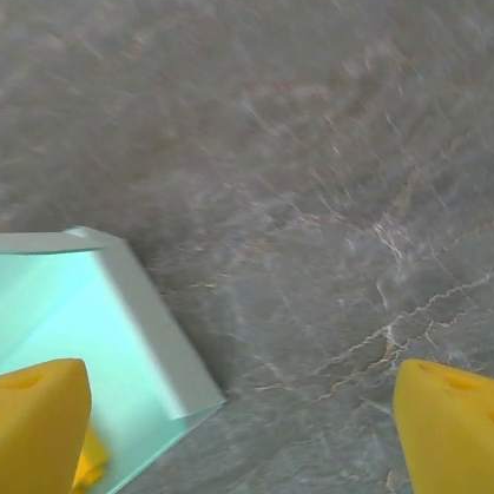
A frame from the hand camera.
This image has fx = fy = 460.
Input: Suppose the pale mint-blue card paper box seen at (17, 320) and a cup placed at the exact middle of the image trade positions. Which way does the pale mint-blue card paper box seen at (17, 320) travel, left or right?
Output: right
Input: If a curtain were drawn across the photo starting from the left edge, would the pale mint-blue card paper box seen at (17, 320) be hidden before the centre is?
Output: yes
